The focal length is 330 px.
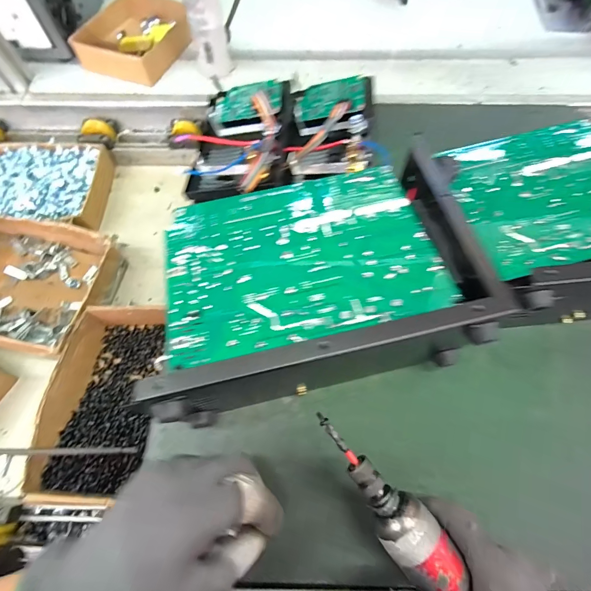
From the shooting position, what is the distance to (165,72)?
0.54 m

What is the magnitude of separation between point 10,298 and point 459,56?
0.82 metres

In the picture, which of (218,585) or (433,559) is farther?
(433,559)

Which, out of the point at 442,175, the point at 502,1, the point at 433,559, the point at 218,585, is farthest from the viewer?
the point at 502,1

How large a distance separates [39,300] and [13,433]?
0.18 meters

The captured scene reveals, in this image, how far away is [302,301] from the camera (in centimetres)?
26.5

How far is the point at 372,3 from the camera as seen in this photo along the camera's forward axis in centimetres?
65.8

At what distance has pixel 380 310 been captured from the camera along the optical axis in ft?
0.84

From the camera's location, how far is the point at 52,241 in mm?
497

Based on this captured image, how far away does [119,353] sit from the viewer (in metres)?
0.44

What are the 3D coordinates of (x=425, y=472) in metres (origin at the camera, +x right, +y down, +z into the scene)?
(0.126, 0.173, 0.320)

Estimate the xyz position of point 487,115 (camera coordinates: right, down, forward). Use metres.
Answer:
(0.303, -0.283, 0.518)

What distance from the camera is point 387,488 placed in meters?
0.24

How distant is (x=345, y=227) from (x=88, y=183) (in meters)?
0.43

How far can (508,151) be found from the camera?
380 mm

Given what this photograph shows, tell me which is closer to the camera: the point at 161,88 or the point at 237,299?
the point at 237,299

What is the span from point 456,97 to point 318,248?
439mm

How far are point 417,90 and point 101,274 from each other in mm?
558

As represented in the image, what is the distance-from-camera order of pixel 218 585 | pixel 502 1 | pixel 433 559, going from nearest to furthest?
pixel 218 585, pixel 433 559, pixel 502 1

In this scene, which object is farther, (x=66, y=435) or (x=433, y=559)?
(x=66, y=435)

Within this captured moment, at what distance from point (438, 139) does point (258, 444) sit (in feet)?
1.75

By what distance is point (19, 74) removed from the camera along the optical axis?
1.708 feet

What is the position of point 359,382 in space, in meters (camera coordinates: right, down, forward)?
(0.066, 0.090, 0.339)
